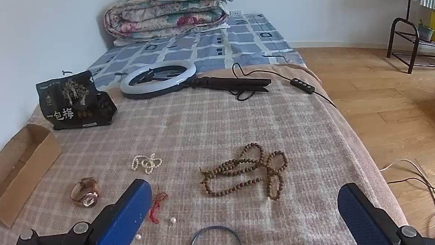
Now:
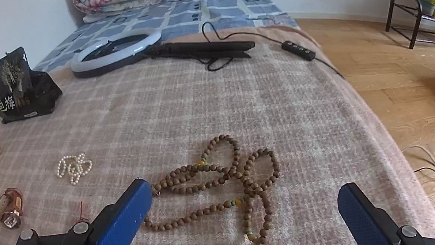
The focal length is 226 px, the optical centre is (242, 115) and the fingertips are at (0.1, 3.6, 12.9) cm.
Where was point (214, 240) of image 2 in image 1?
[250, 199]
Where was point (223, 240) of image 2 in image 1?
[255, 199]
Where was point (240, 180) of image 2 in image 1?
[265, 167]
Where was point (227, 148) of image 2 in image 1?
[255, 150]
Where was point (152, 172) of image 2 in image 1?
[208, 164]
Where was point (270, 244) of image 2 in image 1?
[282, 202]
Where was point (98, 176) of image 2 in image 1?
[168, 168]
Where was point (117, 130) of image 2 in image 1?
[177, 139]
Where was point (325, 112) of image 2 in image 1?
[317, 130]
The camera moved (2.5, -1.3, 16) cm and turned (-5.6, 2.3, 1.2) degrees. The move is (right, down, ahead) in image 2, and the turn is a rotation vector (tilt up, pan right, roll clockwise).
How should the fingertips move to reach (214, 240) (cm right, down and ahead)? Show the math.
In image 1: (250, 199)
Lens distortion: too large to triangulate
Estimated depth ≈ 17.0 cm
Right of the camera ≈ -2.4 cm
Down from the camera ≈ 10.6 cm
From the fingertips = (right, down, depth) - fingertips = (-2.4, 10.6, 17.0) - (0.1, 3.6, 12.9) = (-2.5, 7.0, 4.1) cm
Would closing now pinch that exact spot? no
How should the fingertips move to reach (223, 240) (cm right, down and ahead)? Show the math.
In image 1: (255, 199)
Lens distortion: too large to triangulate
Estimated depth ≈ 17.0 cm
Right of the camera ≈ -1.6 cm
Down from the camera ≈ 10.5 cm
From the fingertips = (right, down, depth) - fingertips = (-1.6, 10.5, 17.0) - (0.1, 3.6, 12.9) = (-1.7, 6.9, 4.1) cm
Would closing now pinch that exact spot? no
